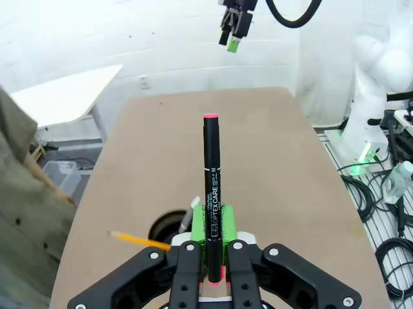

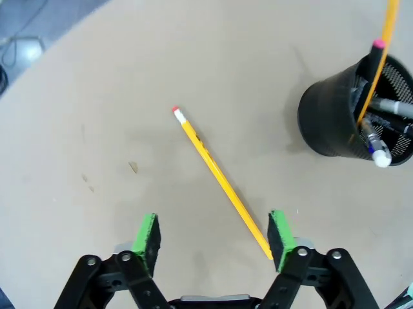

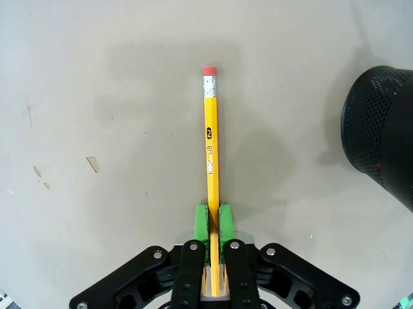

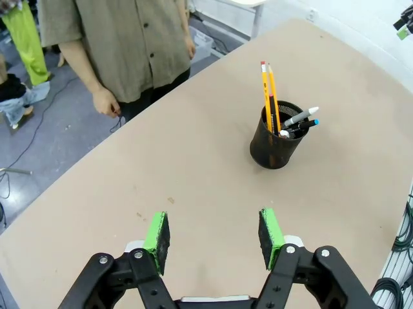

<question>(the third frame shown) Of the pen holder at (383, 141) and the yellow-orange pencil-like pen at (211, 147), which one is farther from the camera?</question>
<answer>the yellow-orange pencil-like pen</answer>
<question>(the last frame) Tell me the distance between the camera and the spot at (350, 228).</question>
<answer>about 0.365 m</answer>
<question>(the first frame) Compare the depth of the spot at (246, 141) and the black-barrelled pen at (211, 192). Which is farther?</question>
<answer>the spot at (246, 141)</answer>
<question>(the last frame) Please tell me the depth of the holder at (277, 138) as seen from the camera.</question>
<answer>about 0.343 m</answer>
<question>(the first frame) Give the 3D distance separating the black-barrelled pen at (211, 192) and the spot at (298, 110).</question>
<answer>about 0.641 m</answer>
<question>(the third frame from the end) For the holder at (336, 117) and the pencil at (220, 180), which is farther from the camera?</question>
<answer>the pencil</answer>
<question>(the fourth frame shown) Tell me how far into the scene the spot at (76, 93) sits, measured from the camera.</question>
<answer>about 1.739 m</answer>
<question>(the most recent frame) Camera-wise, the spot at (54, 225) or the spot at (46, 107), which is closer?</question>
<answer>the spot at (54, 225)</answer>
